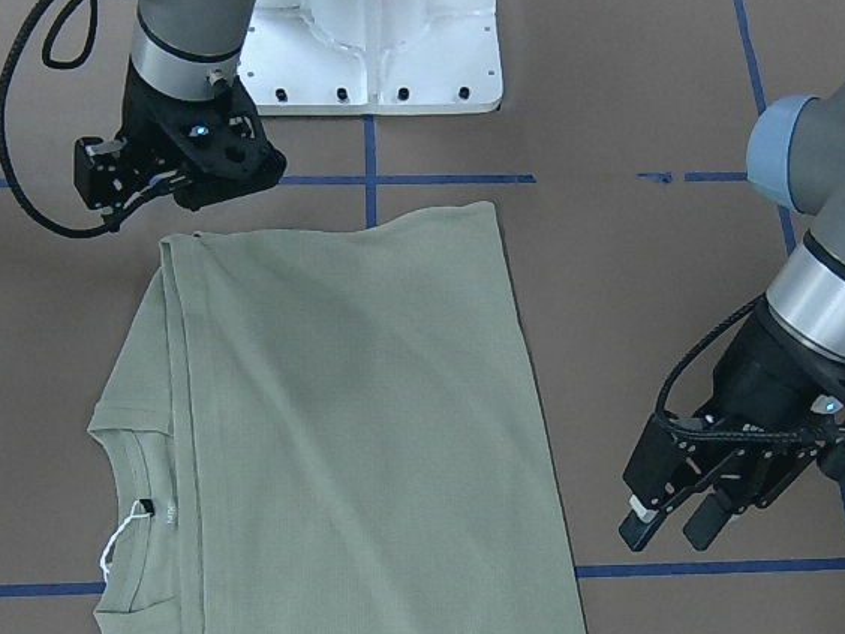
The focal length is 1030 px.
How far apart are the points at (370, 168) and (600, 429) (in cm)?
34.6
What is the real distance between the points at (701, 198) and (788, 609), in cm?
41.2
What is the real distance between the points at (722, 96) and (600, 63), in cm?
13.1
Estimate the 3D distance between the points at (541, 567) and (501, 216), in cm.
35.0
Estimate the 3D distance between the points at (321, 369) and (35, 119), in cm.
40.2
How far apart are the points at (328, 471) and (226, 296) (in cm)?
19.6
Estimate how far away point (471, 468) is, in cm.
86.3
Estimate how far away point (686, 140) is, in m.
1.036
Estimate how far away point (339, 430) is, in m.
0.876
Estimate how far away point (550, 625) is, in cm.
81.1
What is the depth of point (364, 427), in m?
0.879
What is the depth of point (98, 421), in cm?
87.6
